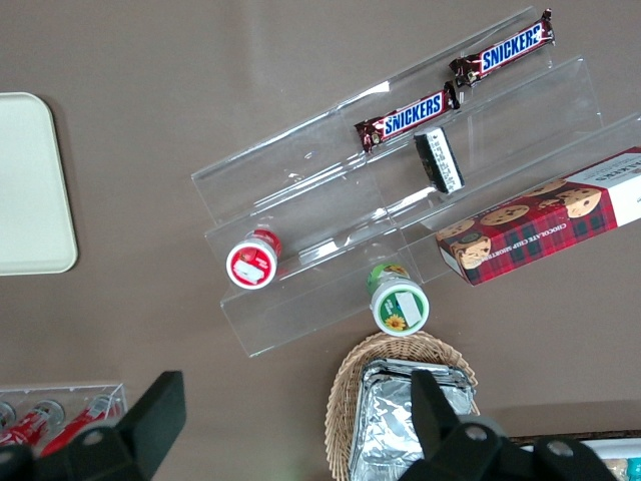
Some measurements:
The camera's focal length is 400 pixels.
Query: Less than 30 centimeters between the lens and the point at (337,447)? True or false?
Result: False
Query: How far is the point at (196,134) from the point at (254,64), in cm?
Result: 12.5 centimeters
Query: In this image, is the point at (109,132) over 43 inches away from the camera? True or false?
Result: False
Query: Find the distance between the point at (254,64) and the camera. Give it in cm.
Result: 53.7 centimeters
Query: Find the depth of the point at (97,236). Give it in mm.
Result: 591 millimeters
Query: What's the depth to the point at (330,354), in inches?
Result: 24.9 inches
